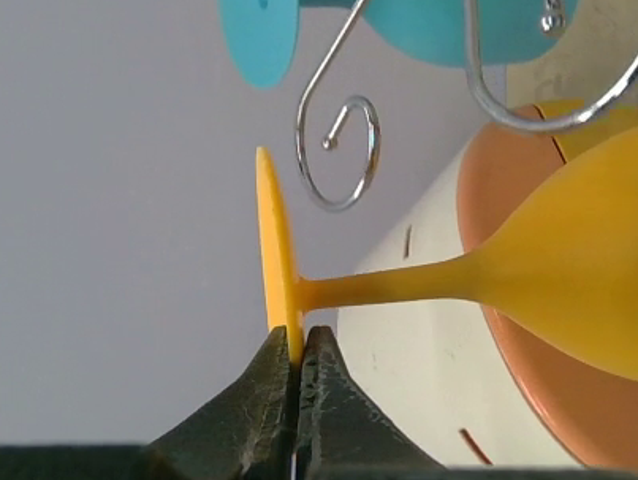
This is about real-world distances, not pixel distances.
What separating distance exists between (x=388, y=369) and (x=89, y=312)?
0.248 meters

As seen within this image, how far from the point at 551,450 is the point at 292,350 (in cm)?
18.2

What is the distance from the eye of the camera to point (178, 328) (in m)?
0.505

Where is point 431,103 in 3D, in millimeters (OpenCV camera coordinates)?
(109, -132, 596)

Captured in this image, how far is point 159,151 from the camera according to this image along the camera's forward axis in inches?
19.43

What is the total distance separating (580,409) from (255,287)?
323 mm

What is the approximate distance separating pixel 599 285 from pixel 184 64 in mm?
424

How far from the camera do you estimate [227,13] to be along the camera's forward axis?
0.292m

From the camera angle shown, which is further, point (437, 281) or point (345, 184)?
point (345, 184)

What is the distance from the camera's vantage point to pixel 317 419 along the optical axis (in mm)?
91

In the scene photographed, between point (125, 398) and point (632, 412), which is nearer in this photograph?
point (632, 412)

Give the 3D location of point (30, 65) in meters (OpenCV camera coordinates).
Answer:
(-0.209, -0.127, 0.452)

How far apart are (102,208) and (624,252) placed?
0.414 metres

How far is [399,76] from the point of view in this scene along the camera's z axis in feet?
1.906

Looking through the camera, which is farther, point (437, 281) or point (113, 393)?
point (113, 393)

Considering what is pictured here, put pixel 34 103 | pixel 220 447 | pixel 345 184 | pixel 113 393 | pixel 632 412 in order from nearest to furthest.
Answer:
1. pixel 220 447
2. pixel 632 412
3. pixel 34 103
4. pixel 113 393
5. pixel 345 184

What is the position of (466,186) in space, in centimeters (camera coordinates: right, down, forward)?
(7.2, -2.6, 30.0)

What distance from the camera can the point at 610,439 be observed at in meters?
0.254

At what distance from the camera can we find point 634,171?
0.145m

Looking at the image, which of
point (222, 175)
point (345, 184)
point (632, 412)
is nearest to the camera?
point (632, 412)

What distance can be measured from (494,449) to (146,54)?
38.1 cm

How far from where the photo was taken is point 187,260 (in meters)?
0.507

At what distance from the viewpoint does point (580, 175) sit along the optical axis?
15.3 cm
